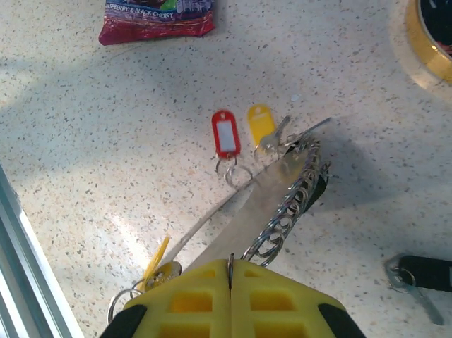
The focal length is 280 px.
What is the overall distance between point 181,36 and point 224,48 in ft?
0.168

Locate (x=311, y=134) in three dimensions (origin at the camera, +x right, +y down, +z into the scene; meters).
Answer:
(0.075, -0.033, 0.246)

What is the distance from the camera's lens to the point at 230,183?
24.8 centimetres

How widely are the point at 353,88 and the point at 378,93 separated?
0.022 m

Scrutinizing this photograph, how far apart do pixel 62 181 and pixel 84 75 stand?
12.0cm

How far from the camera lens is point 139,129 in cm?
27.7

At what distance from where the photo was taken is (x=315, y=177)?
0.494ft

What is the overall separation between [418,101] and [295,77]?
108mm

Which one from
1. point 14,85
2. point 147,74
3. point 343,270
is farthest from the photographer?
point 14,85

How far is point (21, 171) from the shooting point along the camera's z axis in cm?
28.9

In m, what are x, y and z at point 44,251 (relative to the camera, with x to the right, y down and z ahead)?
(-0.177, 0.077, 0.264)

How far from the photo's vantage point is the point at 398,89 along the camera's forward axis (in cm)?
24.2

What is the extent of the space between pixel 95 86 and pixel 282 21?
20.8 cm

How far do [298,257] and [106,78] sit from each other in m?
0.265

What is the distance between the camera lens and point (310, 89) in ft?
0.839

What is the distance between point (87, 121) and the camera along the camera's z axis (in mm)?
289

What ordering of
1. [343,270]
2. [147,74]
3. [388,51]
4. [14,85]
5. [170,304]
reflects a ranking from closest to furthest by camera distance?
1. [170,304]
2. [343,270]
3. [388,51]
4. [147,74]
5. [14,85]

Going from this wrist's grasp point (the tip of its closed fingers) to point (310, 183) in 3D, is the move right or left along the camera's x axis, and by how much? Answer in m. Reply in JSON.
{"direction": "right", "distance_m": 0.043}

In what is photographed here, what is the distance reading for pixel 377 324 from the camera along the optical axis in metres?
0.205

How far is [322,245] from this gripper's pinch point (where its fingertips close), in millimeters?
154

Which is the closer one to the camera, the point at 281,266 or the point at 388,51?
the point at 281,266

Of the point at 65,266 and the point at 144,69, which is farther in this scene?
the point at 144,69

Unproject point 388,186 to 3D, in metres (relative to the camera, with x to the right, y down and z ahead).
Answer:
(0.132, 0.012, 0.226)

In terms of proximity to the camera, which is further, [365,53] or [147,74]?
[147,74]

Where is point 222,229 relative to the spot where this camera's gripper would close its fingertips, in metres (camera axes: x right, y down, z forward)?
(-0.006, 0.016, 0.146)

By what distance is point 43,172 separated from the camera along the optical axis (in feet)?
0.932

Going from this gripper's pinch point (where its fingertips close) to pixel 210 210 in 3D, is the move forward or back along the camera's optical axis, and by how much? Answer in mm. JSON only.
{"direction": "forward", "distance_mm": 153}
